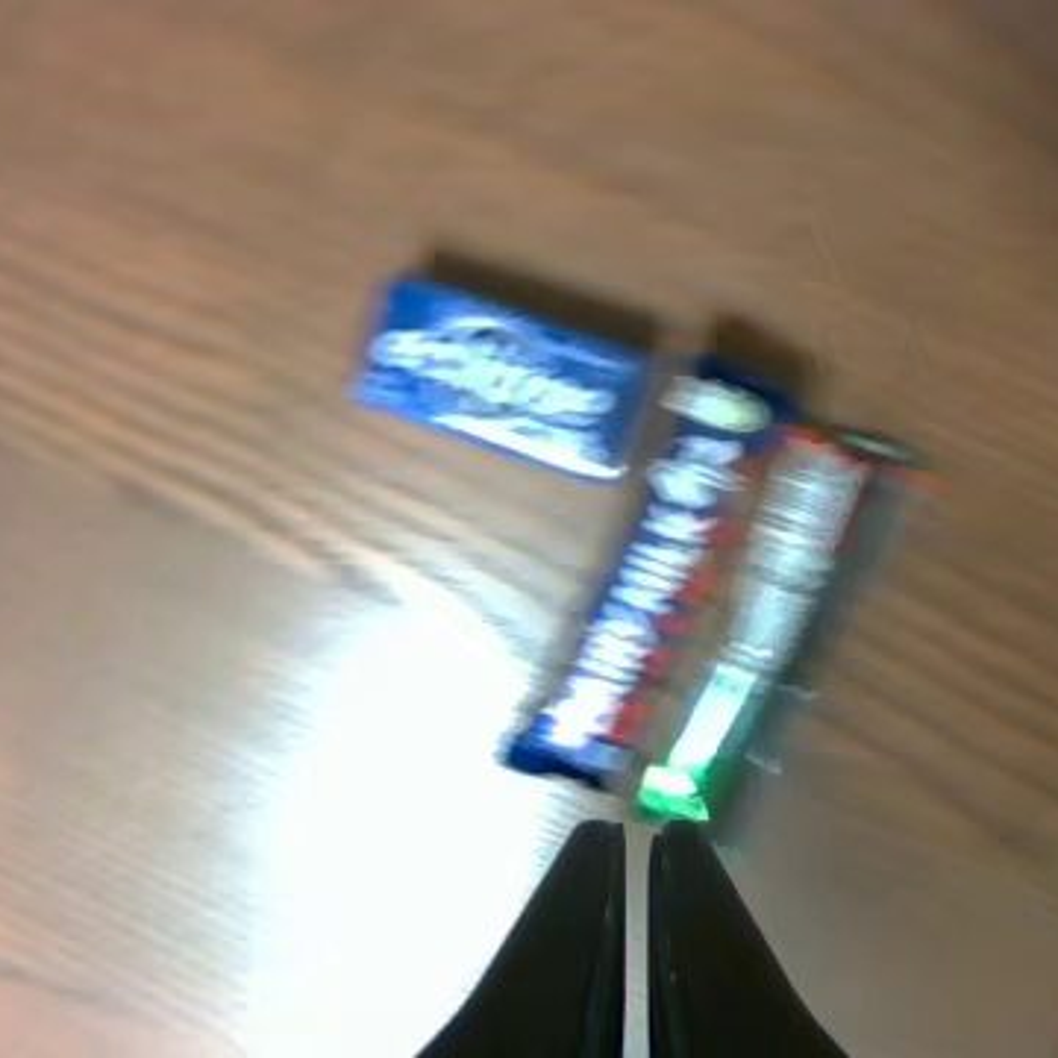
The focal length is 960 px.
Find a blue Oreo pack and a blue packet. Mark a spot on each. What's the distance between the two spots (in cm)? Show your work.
Blue Oreo pack: at (483, 371), depth ≈ 26.7 cm
Blue packet: at (580, 739), depth ≈ 28.8 cm
Gap across the image ≈ 11.0 cm
Depth gap = 28.8 - 26.7 = 2.1 cm
Distance = √(gap across the image² + depth gap²) = √(11.0² + 2.1²) = 11.2 cm
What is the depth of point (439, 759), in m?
0.314
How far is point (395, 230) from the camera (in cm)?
28.6
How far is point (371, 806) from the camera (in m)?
0.320
